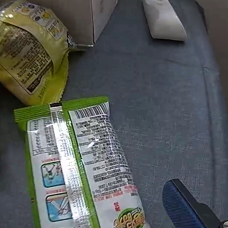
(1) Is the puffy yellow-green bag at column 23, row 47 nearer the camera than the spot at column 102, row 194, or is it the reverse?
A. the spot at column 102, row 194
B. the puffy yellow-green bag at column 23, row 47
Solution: A
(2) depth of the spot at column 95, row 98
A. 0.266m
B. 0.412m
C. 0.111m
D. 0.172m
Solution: D
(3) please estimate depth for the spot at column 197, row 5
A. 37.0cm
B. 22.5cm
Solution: A
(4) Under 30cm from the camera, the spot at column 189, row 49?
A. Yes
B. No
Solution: A
